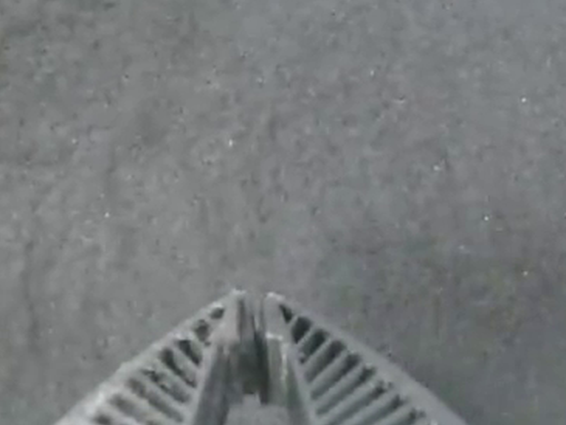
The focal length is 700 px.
<question>what's the real distance the spot at 456,61 to the spot at 10,157
No need to be exact. Use a full sentence.</question>
<answer>Going straight from the spot at 456,61 to the spot at 10,157 covers 107 mm.</answer>
<question>what's the real distance the spot at 388,96 to the spot at 73,293
No need to be exact. Use a full sentence.</question>
<answer>Going straight from the spot at 388,96 to the spot at 73,293 covers 84 mm.</answer>
<question>what's the real distance the spot at 107,98 to the spot at 227,289
No need to be exact. Use a full sentence.</question>
<answer>Going straight from the spot at 107,98 to the spot at 227,289 covers 55 mm.</answer>
<question>Camera-to-spot at 293,137 range? No need to be exact. Use a full sentence.</question>
<answer>Looking through the camera, the spot at 293,137 is about 162 mm away.</answer>
<question>From the camera's point of view, is the spot at 73,293 more than 300 mm away?</question>
<answer>Nope</answer>
<question>Depth reading at the spot at 10,157? No need to be exact. Tell me briefly.</question>
<answer>The depth at the spot at 10,157 is 171 mm.</answer>
